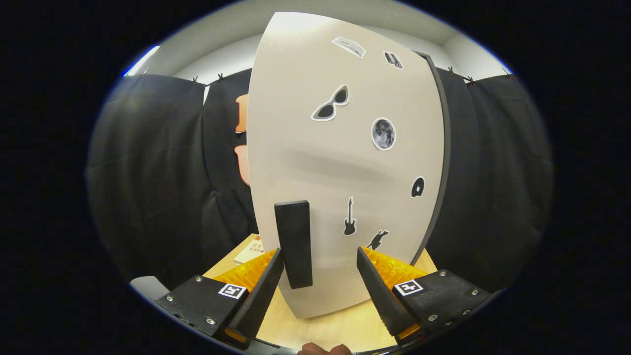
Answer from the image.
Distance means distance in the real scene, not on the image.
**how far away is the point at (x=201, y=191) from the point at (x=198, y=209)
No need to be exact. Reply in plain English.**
About 132mm, straight-line.

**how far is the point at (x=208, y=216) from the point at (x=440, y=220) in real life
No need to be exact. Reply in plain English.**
I get 1440mm.

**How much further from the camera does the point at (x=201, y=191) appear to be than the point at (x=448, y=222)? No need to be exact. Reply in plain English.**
by 128mm

